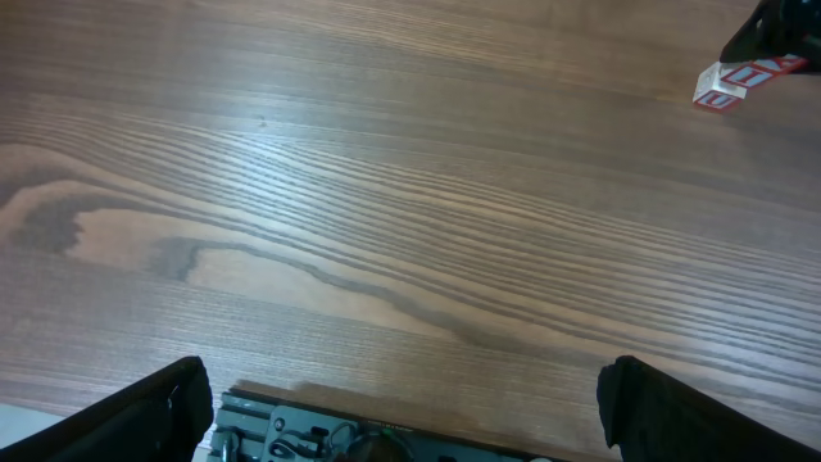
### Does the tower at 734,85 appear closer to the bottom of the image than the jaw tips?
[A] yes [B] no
B

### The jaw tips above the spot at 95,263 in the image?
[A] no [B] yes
A

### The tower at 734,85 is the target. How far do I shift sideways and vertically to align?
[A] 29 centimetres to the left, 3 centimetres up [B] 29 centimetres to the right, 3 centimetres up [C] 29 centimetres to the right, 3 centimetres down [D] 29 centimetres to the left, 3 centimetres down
B

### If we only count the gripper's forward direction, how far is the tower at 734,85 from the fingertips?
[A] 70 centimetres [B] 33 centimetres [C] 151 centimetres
B

